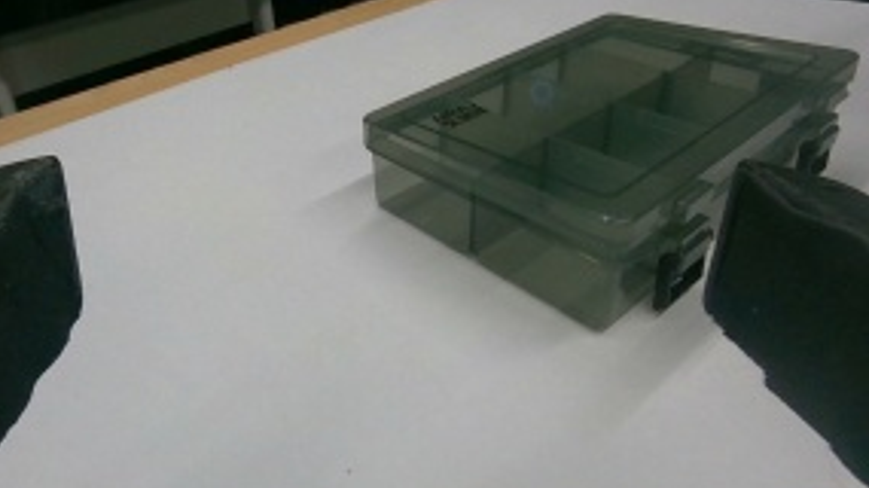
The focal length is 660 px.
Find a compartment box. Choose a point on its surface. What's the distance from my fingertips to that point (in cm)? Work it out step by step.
Where the fingertips would meet: pixel (406, 222), depth ≈ 11.2 cm
Compartment box: pixel (556, 150), depth ≈ 28.2 cm
Forward = object depth − fingertip depth = 28.2 − 11.2 = 17.0 cm
Right of the fingertips ≈ 7.9 cm
Down from the fingertips ≈ -2.8 cm
Straight-line distance = √(forward² + right² + down²) = √(17.0² + 7.9² + (-2.8)²) = 19.0 cm
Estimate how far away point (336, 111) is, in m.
0.422
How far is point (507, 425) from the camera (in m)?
0.211
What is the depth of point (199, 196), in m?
0.344
